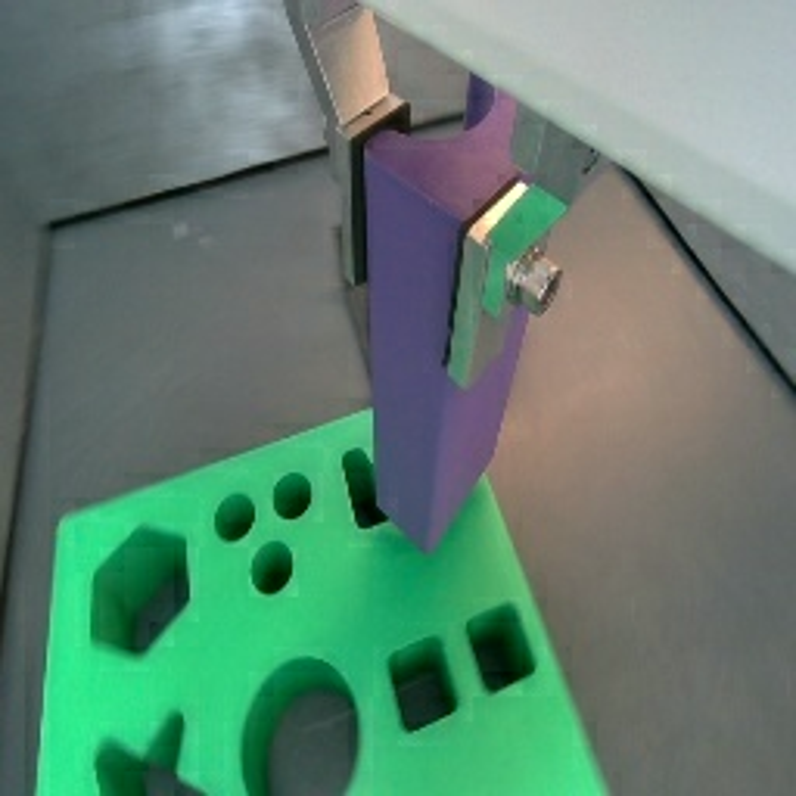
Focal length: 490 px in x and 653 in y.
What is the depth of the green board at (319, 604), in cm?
24.6
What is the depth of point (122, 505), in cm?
26.8
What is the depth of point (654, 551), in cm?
29.9
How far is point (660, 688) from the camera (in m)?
0.264
